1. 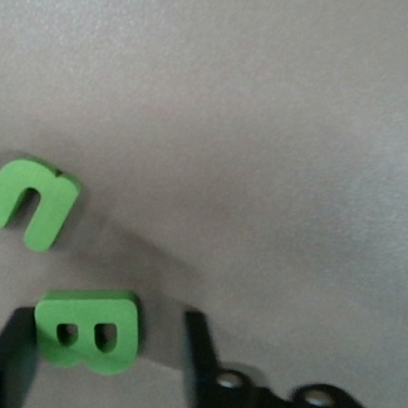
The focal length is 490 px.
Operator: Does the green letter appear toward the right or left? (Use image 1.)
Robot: left
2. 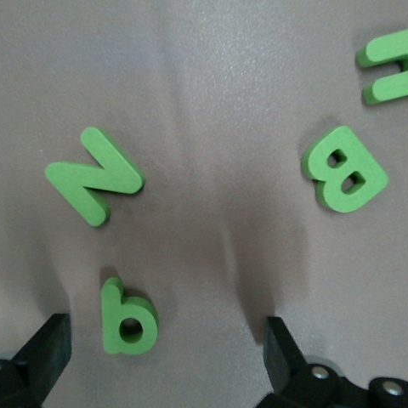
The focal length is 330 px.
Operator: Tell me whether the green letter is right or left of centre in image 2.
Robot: right
